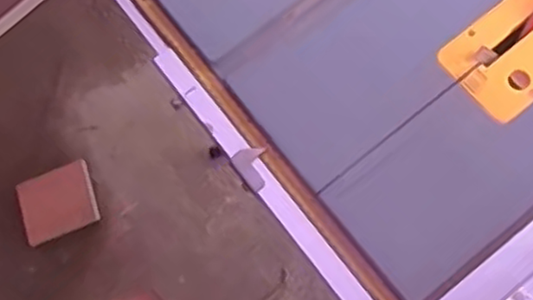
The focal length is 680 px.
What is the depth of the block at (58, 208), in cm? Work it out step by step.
Endpoints: (21, 217), (93, 189)
Physical size ≈ 17.9 cm
Size in the image = sqrt((93 - 21)^2 + (217 - 189)^2) = 77 px
Distance from the camera = focal length * physical size / size in the image = 680 * 17.9 / 77 = 158.1 cm
